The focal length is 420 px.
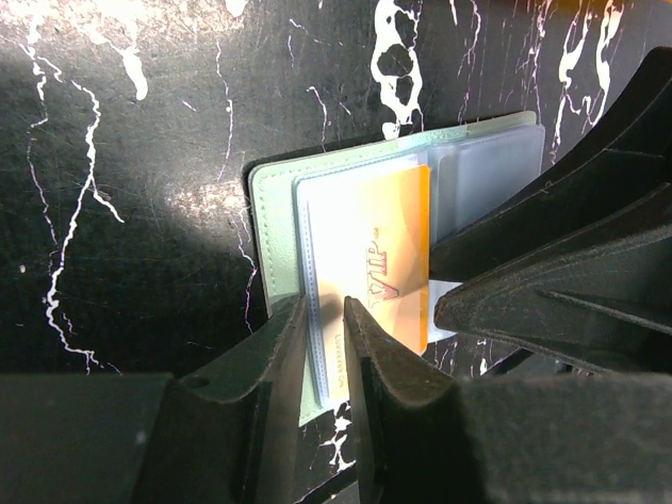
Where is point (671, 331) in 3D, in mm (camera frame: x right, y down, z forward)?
(105, 25, 131)

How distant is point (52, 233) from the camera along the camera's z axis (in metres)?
0.099

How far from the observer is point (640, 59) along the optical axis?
10.75 inches

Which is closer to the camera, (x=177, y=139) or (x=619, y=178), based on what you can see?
(x=177, y=139)

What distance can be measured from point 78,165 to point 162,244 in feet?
0.095

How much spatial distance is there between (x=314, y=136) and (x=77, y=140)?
0.069 metres

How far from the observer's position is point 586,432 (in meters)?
0.031

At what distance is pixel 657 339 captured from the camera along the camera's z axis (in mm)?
144

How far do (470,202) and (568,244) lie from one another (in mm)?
52

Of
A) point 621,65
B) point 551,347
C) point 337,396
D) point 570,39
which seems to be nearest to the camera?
point 551,347

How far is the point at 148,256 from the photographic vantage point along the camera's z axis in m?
0.115

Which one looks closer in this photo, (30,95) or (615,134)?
(30,95)

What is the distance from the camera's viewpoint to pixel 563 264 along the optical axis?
0.438 feet

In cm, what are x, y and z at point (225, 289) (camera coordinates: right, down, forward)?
(-3.6, 1.2, 13.3)

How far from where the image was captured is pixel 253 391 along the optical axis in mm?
67

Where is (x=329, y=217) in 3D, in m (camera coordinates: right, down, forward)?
(-0.002, -0.012, 0.143)

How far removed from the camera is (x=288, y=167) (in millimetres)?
132

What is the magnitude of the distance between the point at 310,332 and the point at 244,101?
0.269 feet

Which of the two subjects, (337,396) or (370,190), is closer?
(370,190)

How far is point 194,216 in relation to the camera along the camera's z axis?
120mm

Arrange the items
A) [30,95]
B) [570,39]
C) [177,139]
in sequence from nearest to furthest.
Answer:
1. [30,95]
2. [177,139]
3. [570,39]

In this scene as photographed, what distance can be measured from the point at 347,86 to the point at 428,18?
0.147ft
